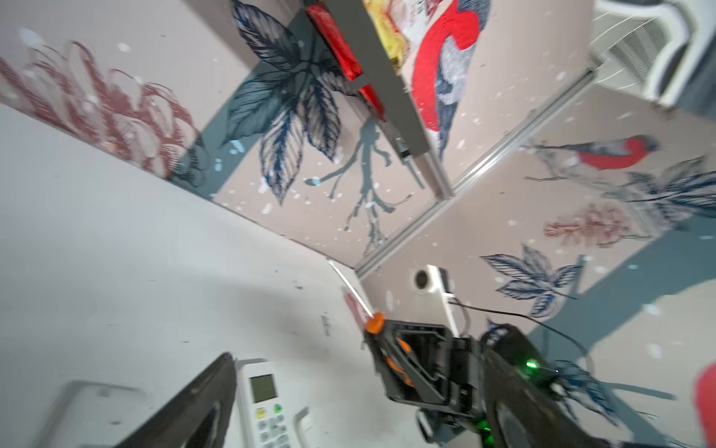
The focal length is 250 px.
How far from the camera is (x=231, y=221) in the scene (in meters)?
0.497

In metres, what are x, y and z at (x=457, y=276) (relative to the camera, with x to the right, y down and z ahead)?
(0.308, 0.163, 0.766)

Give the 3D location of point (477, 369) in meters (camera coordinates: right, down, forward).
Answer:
(0.115, 0.134, 0.239)

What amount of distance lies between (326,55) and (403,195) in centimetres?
45.2

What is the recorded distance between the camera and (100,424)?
0.637 ft

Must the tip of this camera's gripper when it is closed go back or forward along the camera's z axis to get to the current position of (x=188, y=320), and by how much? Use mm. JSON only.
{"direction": "forward", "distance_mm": 209}

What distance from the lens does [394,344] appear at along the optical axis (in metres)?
0.224

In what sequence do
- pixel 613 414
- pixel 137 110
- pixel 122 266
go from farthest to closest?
pixel 613 414, pixel 137 110, pixel 122 266

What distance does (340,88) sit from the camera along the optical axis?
1.659ft

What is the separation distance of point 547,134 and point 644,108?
207 mm

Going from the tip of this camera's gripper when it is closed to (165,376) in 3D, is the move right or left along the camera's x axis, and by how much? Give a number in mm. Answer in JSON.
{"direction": "left", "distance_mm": 187}

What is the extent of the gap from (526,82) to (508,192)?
28.9cm

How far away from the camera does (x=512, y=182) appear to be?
77.9 centimetres

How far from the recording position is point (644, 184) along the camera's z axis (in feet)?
1.992

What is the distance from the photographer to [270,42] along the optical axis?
1.338ft

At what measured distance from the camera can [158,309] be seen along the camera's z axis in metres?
0.283

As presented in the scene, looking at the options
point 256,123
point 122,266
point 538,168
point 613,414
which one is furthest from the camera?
point 538,168

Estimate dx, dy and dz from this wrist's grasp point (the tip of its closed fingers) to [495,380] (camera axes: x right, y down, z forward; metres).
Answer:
(0.047, 0.000, -0.010)

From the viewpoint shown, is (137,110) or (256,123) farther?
(256,123)

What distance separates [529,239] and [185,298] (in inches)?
31.25

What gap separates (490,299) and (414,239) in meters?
0.292

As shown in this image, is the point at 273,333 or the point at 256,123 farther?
the point at 256,123

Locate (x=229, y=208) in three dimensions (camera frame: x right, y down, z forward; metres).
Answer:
(-0.279, -0.021, 0.553)

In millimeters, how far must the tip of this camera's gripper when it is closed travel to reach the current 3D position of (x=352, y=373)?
472

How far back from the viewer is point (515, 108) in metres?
0.757

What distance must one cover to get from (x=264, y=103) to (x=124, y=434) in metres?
0.443

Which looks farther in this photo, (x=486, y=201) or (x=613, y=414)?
(x=486, y=201)
